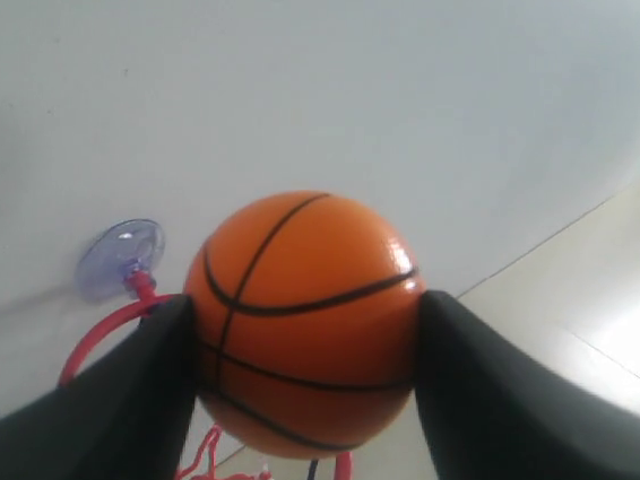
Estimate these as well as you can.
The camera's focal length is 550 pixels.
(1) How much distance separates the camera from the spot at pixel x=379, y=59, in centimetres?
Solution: 27.2 cm
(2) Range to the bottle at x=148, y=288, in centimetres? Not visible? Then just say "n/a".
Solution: n/a
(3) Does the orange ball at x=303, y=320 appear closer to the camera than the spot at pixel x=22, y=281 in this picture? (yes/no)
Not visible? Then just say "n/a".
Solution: Yes
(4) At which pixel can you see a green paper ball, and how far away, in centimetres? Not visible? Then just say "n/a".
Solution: n/a
